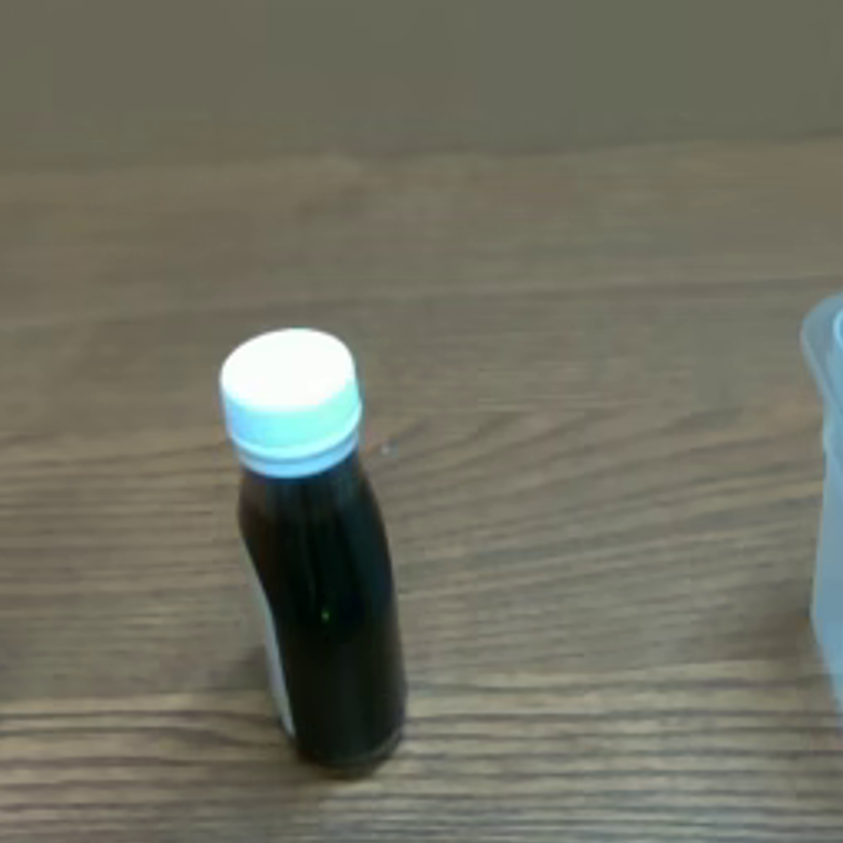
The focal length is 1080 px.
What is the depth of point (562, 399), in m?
0.409
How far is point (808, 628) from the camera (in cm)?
30.9
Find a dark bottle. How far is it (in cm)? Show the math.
Position in the image: (290, 383)
Edge pixels: (250, 565), (387, 539)
Apparent span = sqrt((387 - 250)**2 + (565 - 539)**2) = 139 px
Real span ~ 3.1 cm
Depth = focal length * real span / apparent span = 1080 * 3.1 / 139 = 24.1 cm
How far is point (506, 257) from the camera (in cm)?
50.8
